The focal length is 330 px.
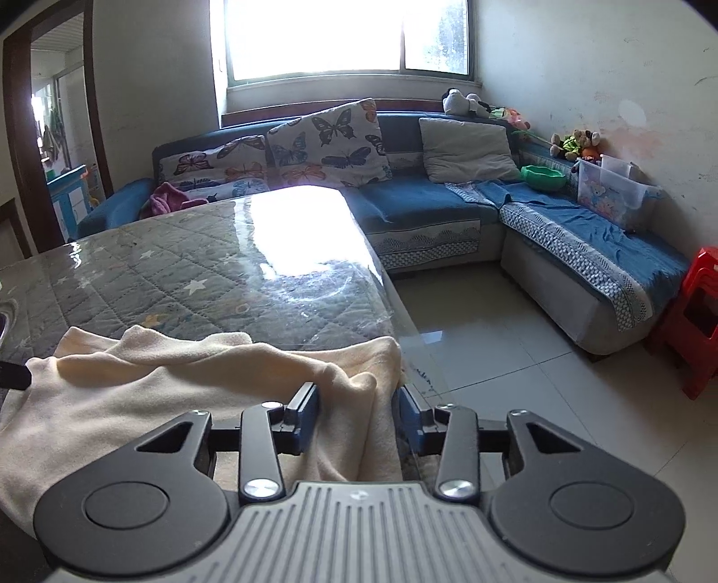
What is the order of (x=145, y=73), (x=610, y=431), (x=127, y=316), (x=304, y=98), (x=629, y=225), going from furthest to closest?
(x=304, y=98), (x=145, y=73), (x=629, y=225), (x=610, y=431), (x=127, y=316)

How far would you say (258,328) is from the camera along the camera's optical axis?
240mm

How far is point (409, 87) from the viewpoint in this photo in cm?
221.3

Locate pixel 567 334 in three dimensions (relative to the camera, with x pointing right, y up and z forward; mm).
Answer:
(816, -99, 1127)

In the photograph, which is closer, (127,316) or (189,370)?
(189,370)

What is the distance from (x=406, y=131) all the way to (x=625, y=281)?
1.441 m

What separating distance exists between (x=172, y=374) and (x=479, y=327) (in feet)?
4.041

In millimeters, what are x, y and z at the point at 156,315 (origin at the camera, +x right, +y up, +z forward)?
(-182, -5, 258)

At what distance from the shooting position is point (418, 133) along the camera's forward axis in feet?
5.761

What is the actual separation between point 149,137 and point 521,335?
220.4 cm

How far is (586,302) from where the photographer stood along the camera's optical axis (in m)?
0.994

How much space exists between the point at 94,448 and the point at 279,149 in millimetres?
1744

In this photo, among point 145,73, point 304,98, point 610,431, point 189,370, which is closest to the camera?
point 189,370

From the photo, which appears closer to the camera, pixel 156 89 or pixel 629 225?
pixel 629 225

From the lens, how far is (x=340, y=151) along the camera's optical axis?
1.623 m

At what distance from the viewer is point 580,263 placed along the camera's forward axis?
100.0 centimetres

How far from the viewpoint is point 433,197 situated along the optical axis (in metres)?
1.462

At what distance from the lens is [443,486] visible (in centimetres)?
5.8

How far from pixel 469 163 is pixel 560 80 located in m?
0.932

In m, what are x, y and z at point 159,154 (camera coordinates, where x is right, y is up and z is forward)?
(-1.136, 0.877, 1.490)

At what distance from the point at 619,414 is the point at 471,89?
2689mm

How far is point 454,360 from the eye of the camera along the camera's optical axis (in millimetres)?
1113
